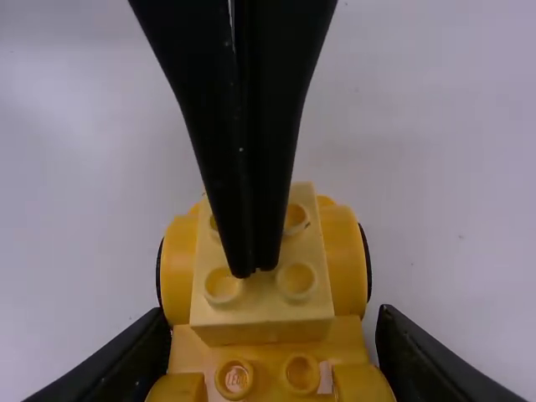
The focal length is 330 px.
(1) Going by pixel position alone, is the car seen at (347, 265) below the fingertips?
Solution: no
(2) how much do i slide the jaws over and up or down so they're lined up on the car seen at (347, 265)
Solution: right by 0.8in, up by 0.9in
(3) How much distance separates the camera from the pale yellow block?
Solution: 2.9in
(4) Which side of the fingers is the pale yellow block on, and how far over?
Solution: left by 0.1in
